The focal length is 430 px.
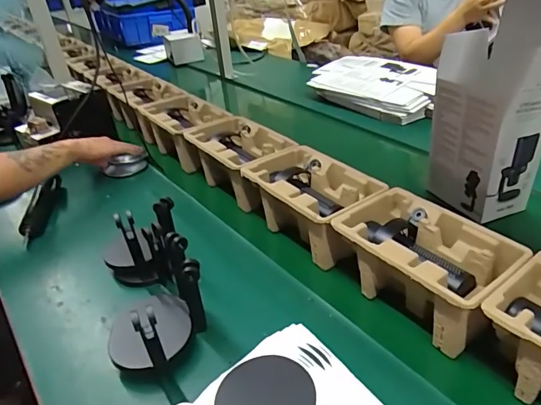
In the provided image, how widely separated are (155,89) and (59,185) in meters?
0.410

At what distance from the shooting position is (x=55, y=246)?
0.810 m

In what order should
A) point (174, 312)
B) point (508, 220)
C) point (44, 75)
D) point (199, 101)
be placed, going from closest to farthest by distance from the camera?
point (174, 312) → point (508, 220) → point (199, 101) → point (44, 75)

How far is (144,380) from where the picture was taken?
0.540m

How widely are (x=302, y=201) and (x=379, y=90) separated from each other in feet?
2.297

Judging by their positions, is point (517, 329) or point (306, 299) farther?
point (306, 299)

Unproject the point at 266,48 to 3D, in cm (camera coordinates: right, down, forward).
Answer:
(-1.5, -68.8, 192.9)

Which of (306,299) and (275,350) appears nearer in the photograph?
(275,350)

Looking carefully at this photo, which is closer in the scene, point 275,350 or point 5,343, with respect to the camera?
point 275,350

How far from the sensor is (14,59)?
5.955 ft

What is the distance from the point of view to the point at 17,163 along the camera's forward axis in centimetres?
81.6

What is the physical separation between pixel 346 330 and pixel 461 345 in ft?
0.471

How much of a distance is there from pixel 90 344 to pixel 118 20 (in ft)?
6.928

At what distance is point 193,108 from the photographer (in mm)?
1075

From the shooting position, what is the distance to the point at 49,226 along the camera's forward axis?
854 millimetres

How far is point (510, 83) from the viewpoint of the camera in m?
0.608

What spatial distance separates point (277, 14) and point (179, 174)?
1.763m

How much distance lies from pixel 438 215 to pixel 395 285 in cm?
11.7

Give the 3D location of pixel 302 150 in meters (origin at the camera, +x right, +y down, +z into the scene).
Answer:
(0.062, -0.097, 0.798)

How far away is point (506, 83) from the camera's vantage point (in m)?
0.609

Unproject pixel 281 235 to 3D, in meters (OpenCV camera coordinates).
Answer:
(0.021, 0.059, 0.766)

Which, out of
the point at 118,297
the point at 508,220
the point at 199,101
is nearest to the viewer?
the point at 118,297

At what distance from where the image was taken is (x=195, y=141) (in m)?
0.893
